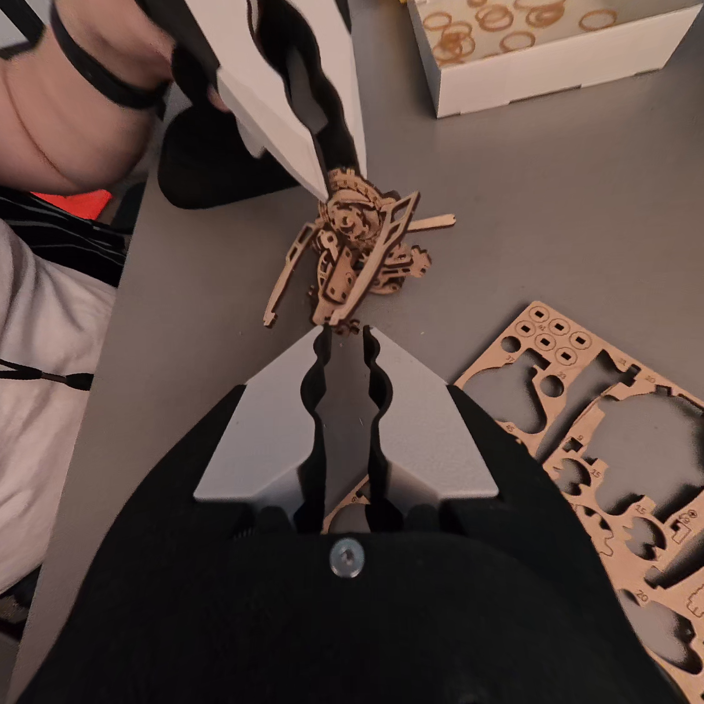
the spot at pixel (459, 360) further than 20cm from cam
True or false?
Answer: false
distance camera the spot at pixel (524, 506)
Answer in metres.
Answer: ~0.062m
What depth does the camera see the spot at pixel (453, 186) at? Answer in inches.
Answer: ~8.6in
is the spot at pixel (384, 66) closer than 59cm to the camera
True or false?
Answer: true
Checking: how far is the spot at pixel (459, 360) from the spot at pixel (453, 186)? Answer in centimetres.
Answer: ~13.6cm
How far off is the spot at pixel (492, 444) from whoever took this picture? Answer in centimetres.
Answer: ~7.5cm
